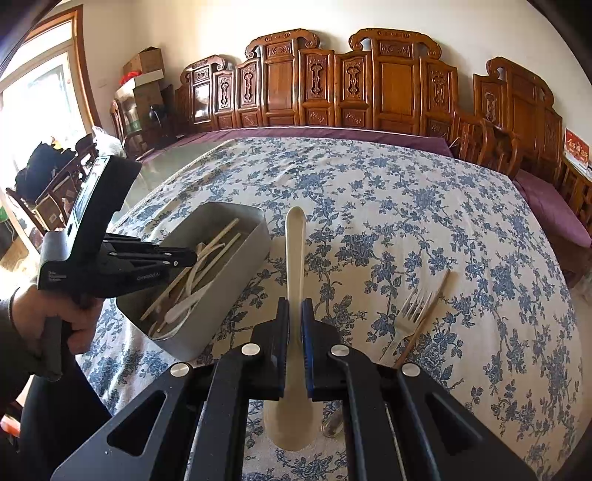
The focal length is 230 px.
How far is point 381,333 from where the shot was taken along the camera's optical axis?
20.7 cm

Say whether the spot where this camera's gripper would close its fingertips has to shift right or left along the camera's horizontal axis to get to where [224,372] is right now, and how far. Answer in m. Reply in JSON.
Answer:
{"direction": "left", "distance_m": 0.025}

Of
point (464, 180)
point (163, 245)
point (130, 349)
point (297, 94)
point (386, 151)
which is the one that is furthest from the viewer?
point (297, 94)

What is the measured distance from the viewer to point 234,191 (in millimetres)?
451

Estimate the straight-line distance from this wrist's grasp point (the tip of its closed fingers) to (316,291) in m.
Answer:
0.130

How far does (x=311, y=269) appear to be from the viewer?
281mm

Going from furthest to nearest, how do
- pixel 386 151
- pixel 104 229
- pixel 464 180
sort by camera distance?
pixel 386 151 → pixel 464 180 → pixel 104 229

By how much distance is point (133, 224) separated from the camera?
43.0cm

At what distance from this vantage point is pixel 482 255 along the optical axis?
0.838 feet

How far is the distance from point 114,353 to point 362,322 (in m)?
0.313

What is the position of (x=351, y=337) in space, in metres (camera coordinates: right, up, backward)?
(0.057, -0.088, -0.211)

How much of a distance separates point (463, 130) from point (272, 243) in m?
1.013

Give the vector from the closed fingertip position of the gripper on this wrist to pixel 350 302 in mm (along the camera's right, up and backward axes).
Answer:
(61, -21, -112)

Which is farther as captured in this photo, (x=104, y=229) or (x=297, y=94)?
(x=297, y=94)

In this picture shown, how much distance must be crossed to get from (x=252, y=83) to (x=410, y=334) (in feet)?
5.347

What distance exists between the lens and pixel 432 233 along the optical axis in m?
0.302

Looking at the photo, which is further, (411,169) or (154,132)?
(154,132)

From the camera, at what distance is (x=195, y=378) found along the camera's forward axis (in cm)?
6.5

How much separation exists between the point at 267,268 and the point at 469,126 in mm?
959

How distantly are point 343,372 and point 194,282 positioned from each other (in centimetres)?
25.5

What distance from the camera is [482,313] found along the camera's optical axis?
196 millimetres

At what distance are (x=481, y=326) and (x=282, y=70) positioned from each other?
60.77 inches

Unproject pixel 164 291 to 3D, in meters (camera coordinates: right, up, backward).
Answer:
(-0.170, -0.054, -0.262)

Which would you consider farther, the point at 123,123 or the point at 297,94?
the point at 123,123

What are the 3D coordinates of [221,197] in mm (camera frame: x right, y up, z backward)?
(-150, 109, -447)

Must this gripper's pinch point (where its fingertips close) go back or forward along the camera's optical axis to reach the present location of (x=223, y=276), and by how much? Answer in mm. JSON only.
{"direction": "forward", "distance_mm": 94}

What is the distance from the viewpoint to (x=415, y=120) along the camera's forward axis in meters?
0.954
